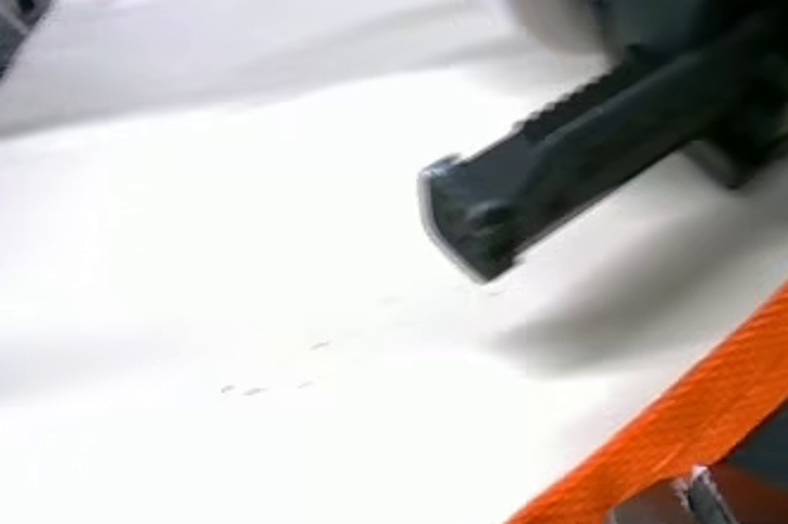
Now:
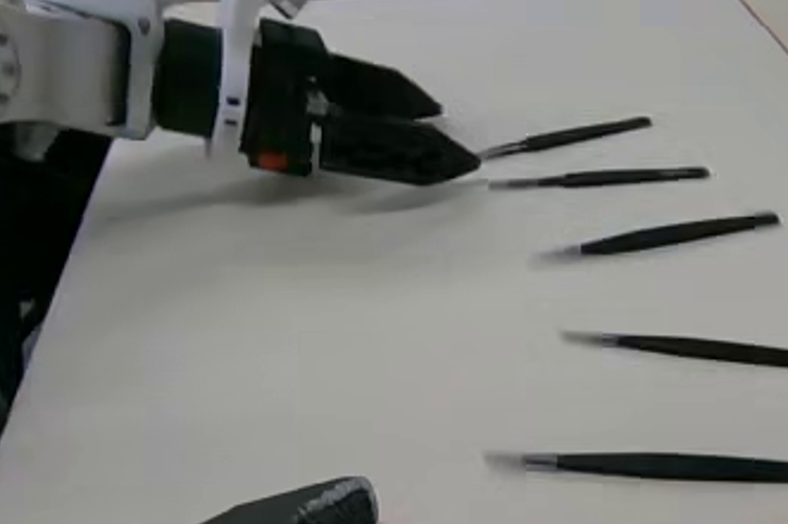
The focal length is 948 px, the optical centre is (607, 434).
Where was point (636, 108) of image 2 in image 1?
out of view
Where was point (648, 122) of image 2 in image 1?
out of view
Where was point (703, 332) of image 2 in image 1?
out of view
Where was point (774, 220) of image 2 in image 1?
out of view
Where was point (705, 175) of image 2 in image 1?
out of view
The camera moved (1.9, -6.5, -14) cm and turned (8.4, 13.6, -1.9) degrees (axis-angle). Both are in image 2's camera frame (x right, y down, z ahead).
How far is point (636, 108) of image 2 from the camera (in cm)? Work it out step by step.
In image 1: out of view, so can't triangulate
Estimated depth ≈ 52.7 cm
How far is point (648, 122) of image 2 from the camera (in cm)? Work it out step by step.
In image 1: out of view, so can't triangulate
Estimated depth ≈ 51.3 cm
